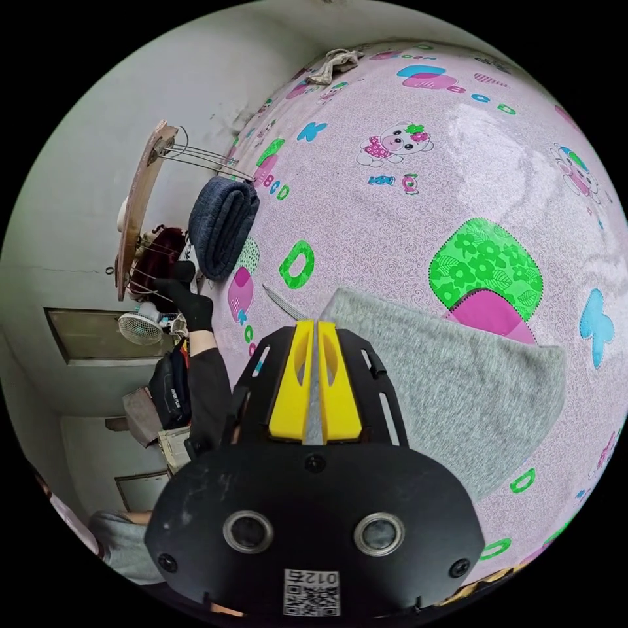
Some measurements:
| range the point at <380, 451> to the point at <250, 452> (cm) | 4 |
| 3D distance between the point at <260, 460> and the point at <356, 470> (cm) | 3 |
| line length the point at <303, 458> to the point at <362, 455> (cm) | 2 |
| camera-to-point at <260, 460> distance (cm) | 4 |
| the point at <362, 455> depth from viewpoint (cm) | 5 |
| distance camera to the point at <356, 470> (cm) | 4 |
